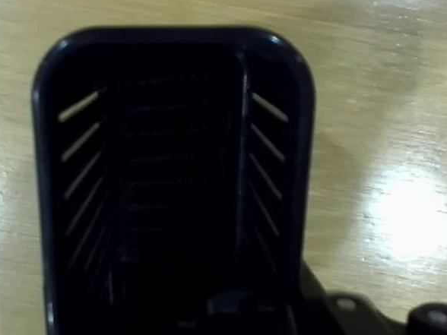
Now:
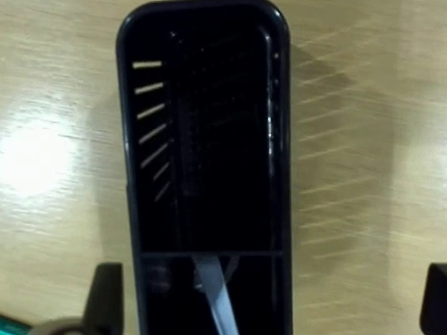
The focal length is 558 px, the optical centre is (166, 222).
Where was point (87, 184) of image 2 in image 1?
[12, 282]
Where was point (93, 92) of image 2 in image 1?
[22, 180]
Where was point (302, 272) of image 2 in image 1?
out of view
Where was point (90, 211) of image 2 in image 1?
[16, 313]
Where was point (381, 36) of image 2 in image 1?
[331, 130]
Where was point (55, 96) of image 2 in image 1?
out of view
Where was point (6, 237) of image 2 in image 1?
out of view
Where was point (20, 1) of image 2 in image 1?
out of view
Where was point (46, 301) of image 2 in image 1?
out of view
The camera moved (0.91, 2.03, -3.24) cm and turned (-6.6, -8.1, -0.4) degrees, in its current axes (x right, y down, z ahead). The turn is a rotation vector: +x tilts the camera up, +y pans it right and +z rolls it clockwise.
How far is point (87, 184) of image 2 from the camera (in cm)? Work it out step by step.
Match in image 1: (12, 282)
Lens distortion: small
With the camera's turn undone = (12, 282) rotated by (6.6, 8.1, 0.4) degrees = (95, 216)
Disparity in y = 216 - 184 = 32 px
Pixels from centre = 216 - 222 = -6 px
Depth = (focal length * move down - pixels from centre * move ahead) / disparity = (558 * 2.03 - (-6) * (-3.24)) / 32 = (1132.74 - 19.44) / 32 = 1113.3 / 32 = 34.8 cm
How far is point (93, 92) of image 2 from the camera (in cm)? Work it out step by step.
Match in image 1: (22, 180)
Lens distortion: small
With the camera's turn undone = (22, 180) rotated by (6.6, 8.1, 0.4) degrees = (103, 116)
Disparity in y = 116 - 92 = 24 px
Pixels from centre = 116 - 222 = -106 px
Depth = (focal length * move down - pixels from centre * move ahead) / disparity = (558 * 2.03 - (-106) * (-3.24)) / 24 = (1132.74 - 343.44) / 24 = 789.3 / 24 = 32.9 cm
